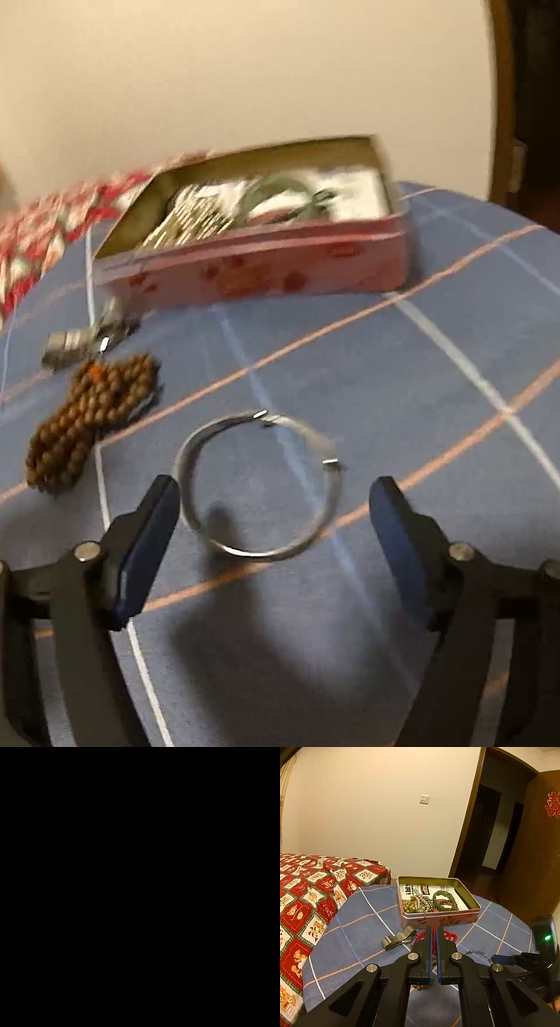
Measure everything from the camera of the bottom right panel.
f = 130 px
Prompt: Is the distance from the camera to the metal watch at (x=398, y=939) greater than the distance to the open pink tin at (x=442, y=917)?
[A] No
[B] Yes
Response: A

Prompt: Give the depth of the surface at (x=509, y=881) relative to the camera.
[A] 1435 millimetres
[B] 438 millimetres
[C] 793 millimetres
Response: A

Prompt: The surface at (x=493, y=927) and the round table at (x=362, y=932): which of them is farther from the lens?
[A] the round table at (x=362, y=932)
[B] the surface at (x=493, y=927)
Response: B

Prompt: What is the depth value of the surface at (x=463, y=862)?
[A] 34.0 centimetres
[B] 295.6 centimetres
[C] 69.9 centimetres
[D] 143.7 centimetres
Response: B

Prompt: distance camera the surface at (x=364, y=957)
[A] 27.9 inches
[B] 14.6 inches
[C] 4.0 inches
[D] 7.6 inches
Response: D

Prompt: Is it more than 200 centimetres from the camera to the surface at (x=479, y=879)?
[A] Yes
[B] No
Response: A

